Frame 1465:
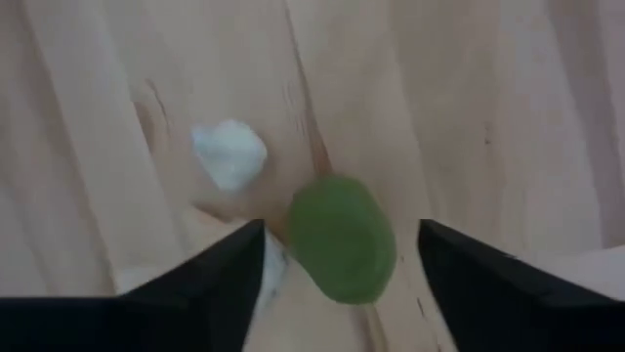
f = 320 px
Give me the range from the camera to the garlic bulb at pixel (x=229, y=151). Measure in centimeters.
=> 14.5 cm
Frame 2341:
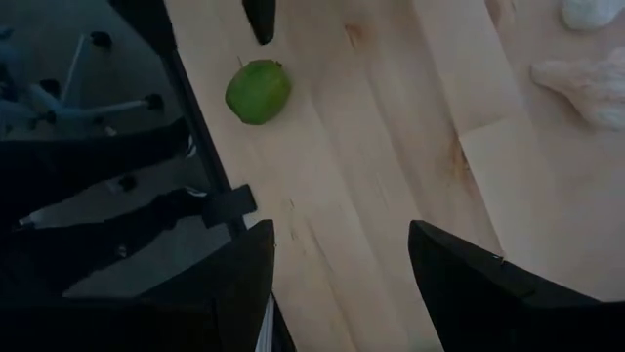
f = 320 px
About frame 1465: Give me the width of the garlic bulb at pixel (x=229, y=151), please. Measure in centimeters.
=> 2.9 cm
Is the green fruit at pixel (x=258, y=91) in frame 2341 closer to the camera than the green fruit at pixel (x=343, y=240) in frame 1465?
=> No
